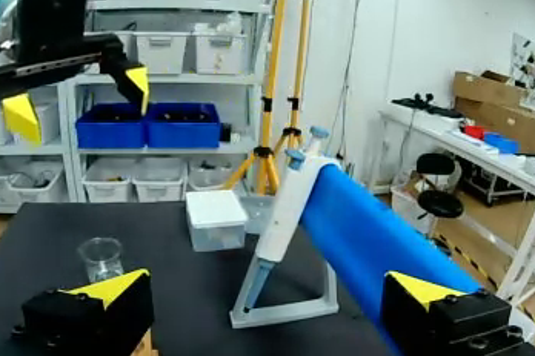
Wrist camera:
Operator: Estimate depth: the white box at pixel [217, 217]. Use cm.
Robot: It's roughly 59.0 centimeters from the lens.
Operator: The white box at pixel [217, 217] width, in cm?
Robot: I'd estimate 10.5 centimeters.
